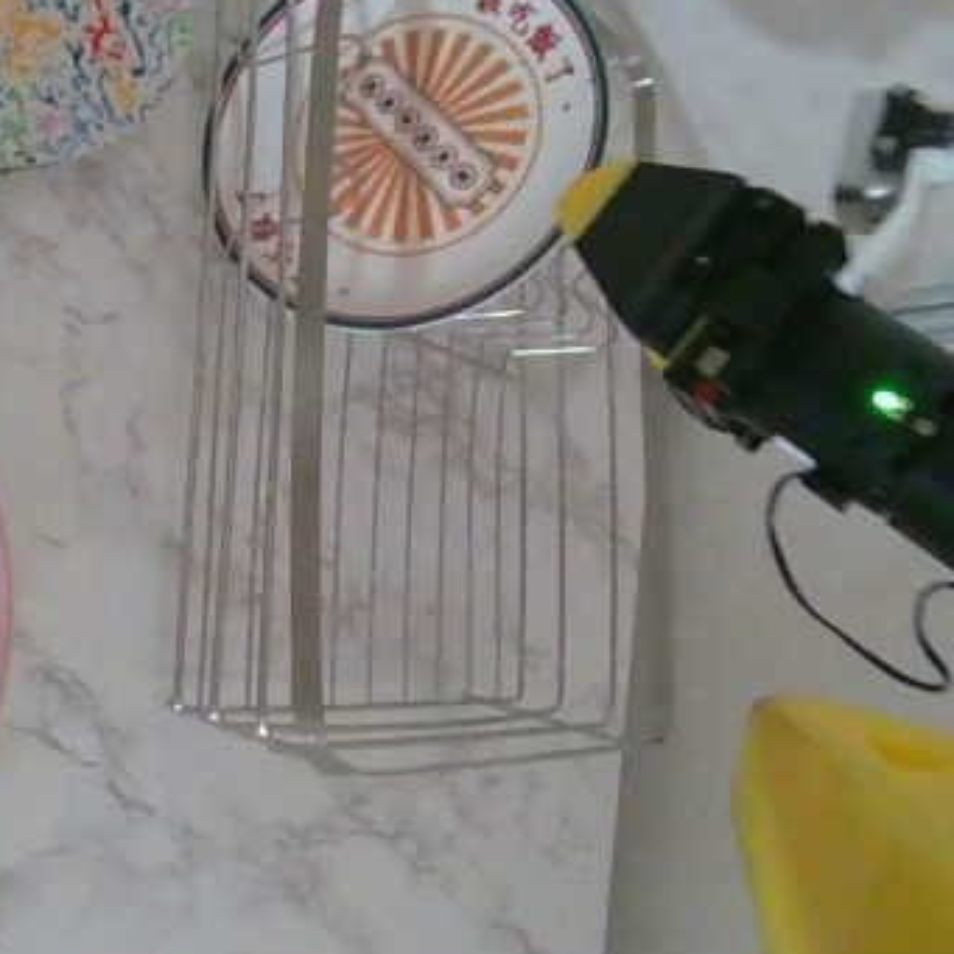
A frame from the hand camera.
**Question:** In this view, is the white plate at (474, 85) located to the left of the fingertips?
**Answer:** no

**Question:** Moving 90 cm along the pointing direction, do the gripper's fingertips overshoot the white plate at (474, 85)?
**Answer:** yes

